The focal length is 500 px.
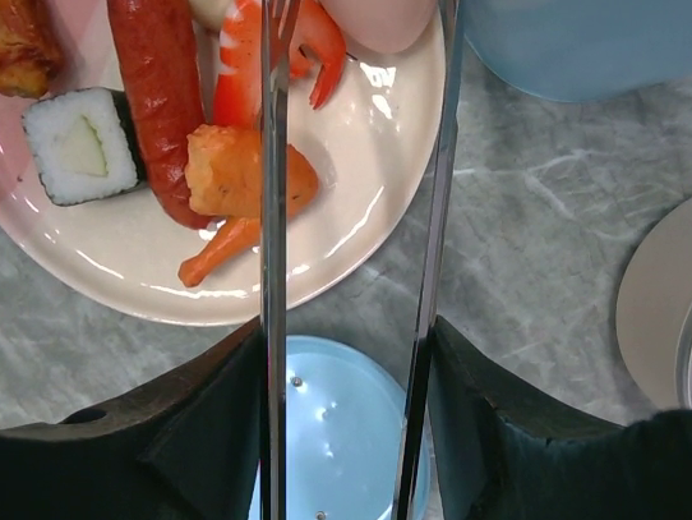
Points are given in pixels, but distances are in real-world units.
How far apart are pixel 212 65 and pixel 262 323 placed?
0.387 feet

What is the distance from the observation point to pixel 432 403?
12.6 cm

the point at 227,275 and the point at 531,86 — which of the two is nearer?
the point at 531,86

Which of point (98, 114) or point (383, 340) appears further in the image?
point (383, 340)

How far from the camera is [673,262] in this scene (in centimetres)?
17.8

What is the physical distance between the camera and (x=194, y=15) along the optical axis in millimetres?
182

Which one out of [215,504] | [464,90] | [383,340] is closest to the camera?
[215,504]

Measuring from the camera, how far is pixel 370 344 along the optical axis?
0.236 m

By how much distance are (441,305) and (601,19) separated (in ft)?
0.467

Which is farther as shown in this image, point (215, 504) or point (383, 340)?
point (383, 340)

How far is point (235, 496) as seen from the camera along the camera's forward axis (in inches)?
4.18

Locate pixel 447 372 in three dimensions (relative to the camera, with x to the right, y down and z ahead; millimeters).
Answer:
(21, 23, 102)

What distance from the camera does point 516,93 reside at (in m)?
0.204

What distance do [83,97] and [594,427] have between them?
20.2 cm

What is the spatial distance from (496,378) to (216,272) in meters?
0.158

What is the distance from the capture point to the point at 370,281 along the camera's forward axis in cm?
22.9

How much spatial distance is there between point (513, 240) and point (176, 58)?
0.152 m

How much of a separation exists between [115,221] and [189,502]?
175 millimetres

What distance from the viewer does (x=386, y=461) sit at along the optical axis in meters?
0.230

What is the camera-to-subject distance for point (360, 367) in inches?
8.86

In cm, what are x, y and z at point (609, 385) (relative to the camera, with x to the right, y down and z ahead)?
(12.3, 5.8, 22.7)

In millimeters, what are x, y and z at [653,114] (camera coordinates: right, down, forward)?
(126, -60, 200)

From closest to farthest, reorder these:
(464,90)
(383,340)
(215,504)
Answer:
(215,504) → (464,90) → (383,340)
